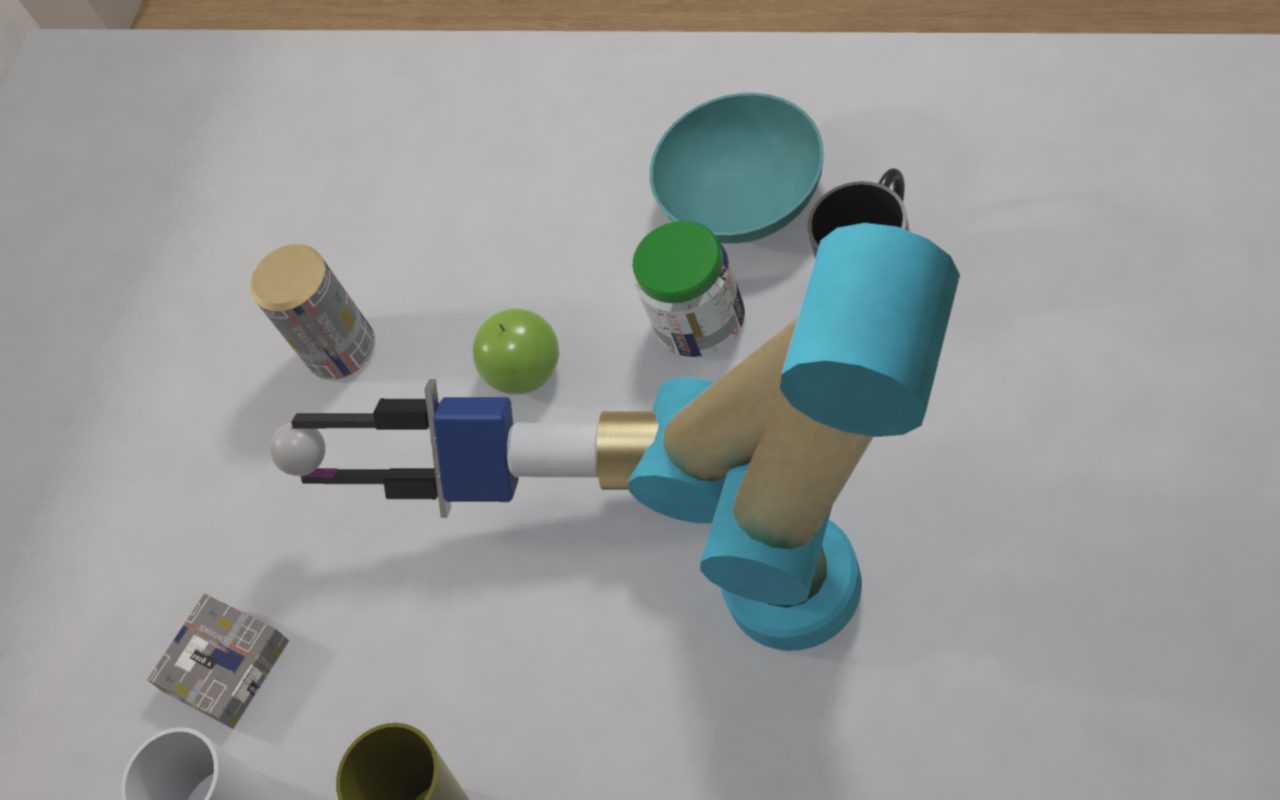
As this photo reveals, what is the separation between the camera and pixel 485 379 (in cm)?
137.0

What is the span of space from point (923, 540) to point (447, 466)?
0.367m

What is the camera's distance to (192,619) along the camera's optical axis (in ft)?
4.386

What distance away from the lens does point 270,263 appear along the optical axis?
1.378 metres

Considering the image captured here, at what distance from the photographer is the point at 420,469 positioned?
4.298 feet

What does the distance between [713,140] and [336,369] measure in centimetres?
38.6

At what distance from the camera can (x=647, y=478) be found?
4.043 ft

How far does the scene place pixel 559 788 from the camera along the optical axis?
1220 mm

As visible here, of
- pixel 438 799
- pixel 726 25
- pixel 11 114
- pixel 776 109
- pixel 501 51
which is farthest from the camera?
pixel 726 25

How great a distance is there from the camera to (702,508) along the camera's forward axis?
125.2 centimetres

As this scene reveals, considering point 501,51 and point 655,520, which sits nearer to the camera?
point 655,520

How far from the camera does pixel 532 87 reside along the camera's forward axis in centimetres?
157.2

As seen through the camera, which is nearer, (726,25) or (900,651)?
(900,651)

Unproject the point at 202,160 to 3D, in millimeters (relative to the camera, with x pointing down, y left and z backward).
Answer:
(-235, 430, -1629)

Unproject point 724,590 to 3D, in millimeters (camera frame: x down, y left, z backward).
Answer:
(141, -63, -1230)

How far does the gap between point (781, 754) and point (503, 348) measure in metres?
0.398

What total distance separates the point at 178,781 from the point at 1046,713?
649 millimetres
